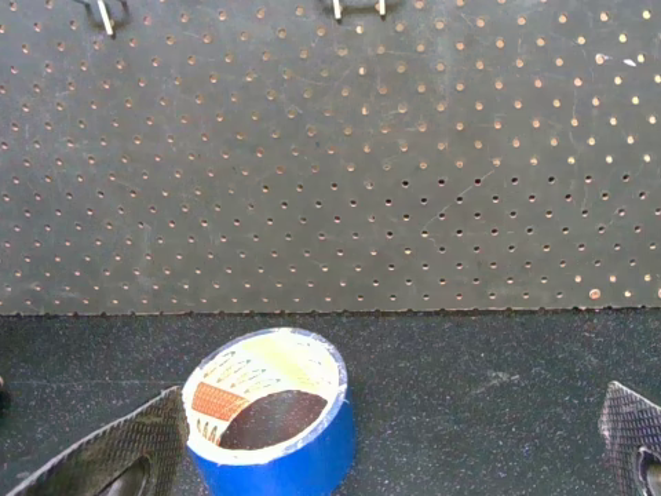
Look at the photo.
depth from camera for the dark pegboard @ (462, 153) 31.3cm
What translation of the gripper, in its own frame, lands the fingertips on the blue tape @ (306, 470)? Left by 4.4cm, then down by 12.1cm, then forward by 6.6cm
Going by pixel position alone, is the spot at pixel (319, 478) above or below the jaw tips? Below
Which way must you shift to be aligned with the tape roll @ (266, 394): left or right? Left
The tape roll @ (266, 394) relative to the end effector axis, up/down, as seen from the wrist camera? Down by 14.9cm
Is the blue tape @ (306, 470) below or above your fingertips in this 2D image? Below
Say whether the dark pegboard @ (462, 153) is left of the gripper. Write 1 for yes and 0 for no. 0
